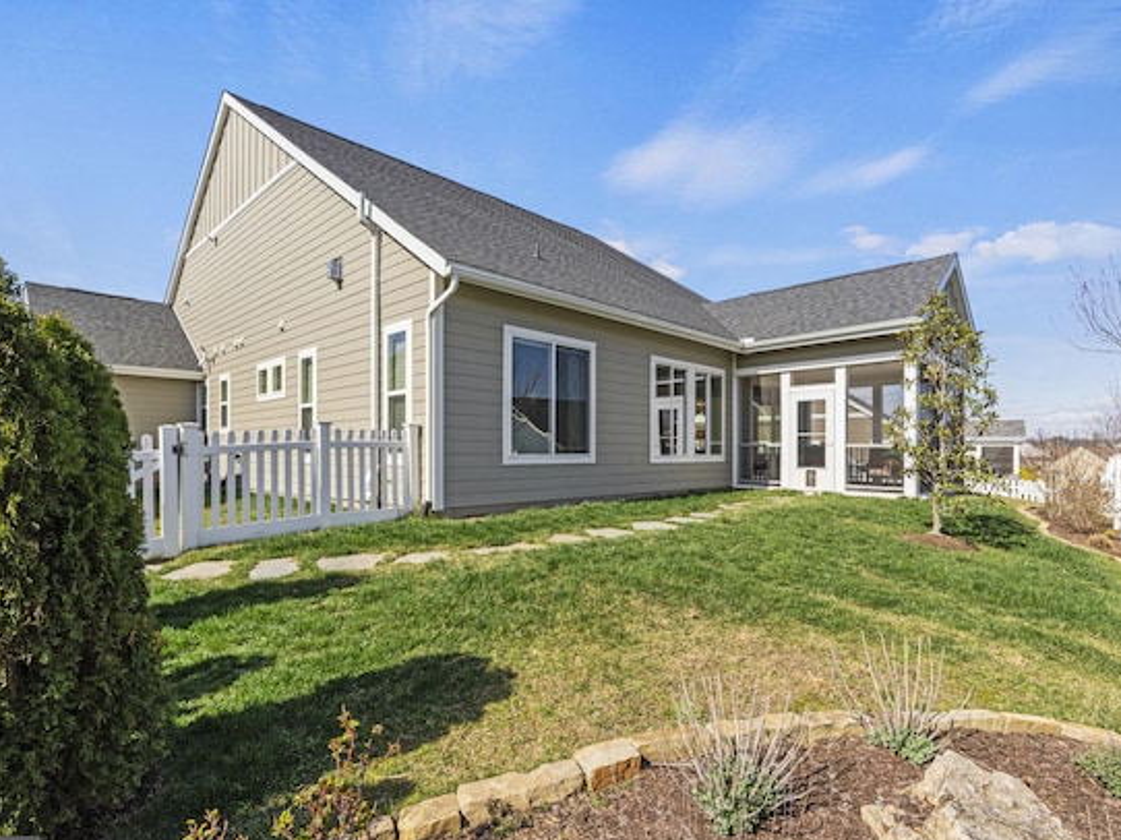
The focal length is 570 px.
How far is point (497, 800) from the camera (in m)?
1.976
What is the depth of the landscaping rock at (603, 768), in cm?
217.2
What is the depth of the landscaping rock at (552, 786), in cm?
206.2
